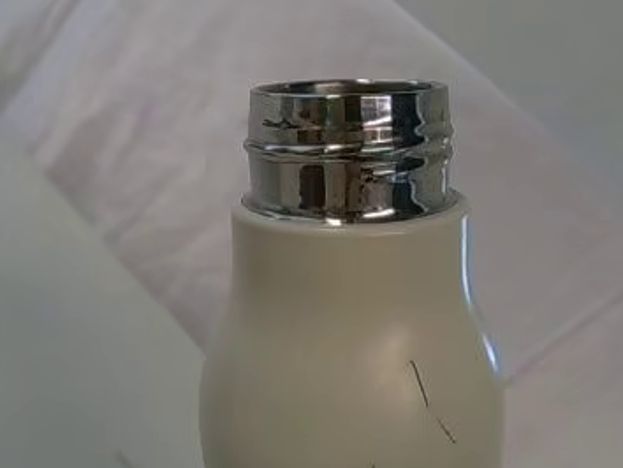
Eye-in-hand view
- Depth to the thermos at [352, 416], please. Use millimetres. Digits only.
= 128
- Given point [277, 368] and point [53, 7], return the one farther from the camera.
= point [53, 7]
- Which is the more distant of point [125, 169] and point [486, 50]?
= point [486, 50]
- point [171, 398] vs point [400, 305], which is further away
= point [171, 398]
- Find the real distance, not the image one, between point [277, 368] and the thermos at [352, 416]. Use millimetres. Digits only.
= 17
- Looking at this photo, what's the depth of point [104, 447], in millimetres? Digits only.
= 394
